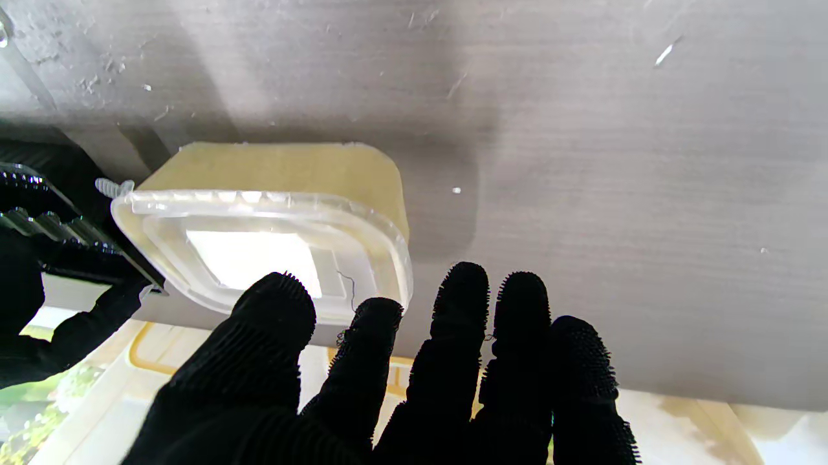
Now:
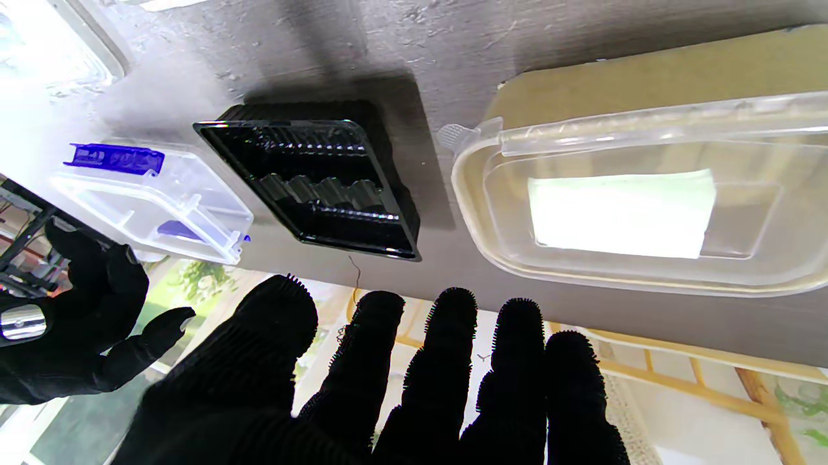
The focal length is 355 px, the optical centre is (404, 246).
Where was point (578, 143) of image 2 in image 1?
[182, 211]
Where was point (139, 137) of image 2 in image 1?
out of view
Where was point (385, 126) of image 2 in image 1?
[101, 170]
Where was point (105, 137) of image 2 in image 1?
out of view
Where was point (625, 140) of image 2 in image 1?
[206, 212]
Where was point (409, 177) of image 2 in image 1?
hidden
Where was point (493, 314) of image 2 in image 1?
hidden
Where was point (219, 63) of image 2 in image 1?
out of view
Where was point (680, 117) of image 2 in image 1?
[228, 200]
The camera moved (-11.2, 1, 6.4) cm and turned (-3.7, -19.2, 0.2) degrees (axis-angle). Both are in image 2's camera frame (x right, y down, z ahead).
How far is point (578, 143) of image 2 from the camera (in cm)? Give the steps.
Match in image 1: (182, 211)
Lens distortion: small
Without the rotation = (182, 211) rotated by (3.7, 19.2, -0.2) degrees = (322, 194)
Shift in x = 322 - 578 = -256 px
Pixels from centre = 322 - 404 = -82 px
Depth = (focal length · move right - pixels from centre · move ahead) / shift = (355 · (-11.2) - (-82) · 6.4) / (-256) = (-3976 - (-524.8)) / (-256) = -3451.2 / (-256) = 13.5 cm
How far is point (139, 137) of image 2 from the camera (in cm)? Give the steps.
Match in image 1: out of view, so can't triangulate
Estimated depth ≈ 38.6 cm
